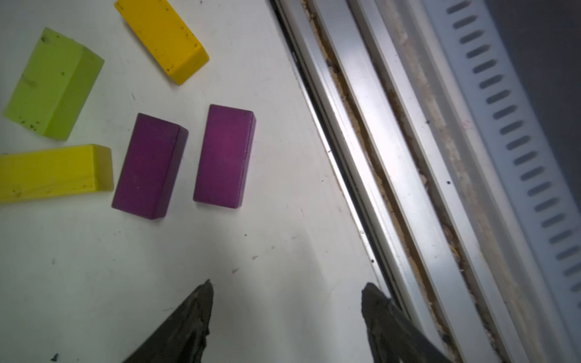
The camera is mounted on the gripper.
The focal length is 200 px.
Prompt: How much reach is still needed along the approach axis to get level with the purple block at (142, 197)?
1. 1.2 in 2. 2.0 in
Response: 2

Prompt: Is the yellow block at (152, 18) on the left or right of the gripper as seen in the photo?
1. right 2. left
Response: 2

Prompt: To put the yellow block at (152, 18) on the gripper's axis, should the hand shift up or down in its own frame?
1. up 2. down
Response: 1

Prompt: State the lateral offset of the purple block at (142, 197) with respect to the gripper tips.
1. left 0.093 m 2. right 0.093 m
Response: 1

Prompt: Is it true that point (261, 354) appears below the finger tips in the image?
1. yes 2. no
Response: 1

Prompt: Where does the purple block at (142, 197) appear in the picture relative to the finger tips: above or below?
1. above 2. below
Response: 1

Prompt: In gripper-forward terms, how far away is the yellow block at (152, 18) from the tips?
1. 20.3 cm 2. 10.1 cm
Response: 2

